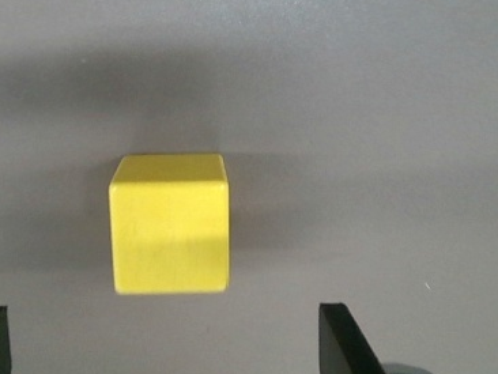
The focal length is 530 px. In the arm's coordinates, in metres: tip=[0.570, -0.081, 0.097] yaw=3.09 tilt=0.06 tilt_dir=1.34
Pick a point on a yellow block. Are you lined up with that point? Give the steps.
Yellow block: pixel (166, 199)
Where the gripper would land: (173, 245)
Gap right in the image ≈ -0.002 m
Gap up in the image ≈ 0.020 m
Image right, in the arm's axes = (cos(yaw), sin(yaw)) = (cos(3.09), sin(3.09)) = (-0.999, 0.052)
Image up, in the arm's axes = (-sin(yaw), cos(yaw)) = (-0.052, -0.999)
Move = gap right · image right + gap up · image up = -0.002 · (-0.999, 0.052) + 0.020 · (-0.052, -0.999) = (0.001, -0.020) m
Target = tip + move = (0.570, -0.081) + (0.001, -0.020) = (0.571, -0.101) m
Distance to move = √(0.001² + (-0.020)²) = 0.02002 m
Lined up (within 0.02 m)? 0.02002 ≥ 0.02, so no
